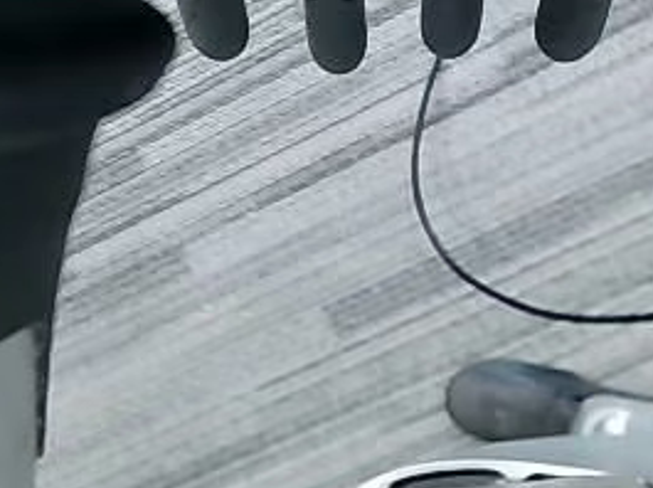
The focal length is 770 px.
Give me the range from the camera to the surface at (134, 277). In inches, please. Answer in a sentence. I'd estimate 26.7 inches.
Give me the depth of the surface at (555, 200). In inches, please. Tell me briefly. Looks like 24.2 inches.
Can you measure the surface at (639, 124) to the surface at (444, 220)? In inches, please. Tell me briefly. Roughly 6.5 inches.
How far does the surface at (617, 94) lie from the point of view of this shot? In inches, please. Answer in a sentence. It's roughly 24.1 inches from the lens.
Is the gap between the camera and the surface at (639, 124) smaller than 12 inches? no
